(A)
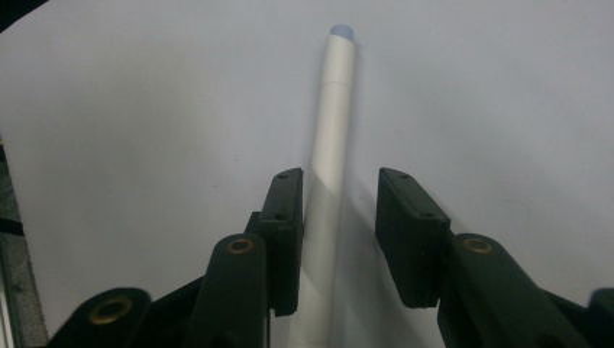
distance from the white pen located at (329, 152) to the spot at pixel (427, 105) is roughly 4.6 cm
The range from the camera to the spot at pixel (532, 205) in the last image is 10.8 cm.
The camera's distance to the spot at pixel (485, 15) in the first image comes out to 13.4 cm.
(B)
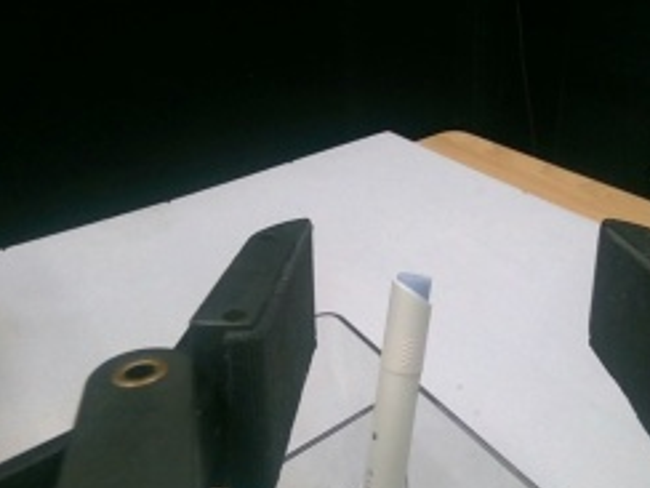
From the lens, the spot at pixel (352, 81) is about 116.7 cm away.
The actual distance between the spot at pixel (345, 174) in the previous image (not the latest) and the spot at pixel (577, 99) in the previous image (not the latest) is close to 9.0 cm.
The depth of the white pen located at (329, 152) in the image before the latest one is 11.7 cm.
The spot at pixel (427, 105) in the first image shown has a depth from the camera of 12.6 cm.
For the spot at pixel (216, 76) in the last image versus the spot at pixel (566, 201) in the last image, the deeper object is the spot at pixel (216, 76) in the last image.
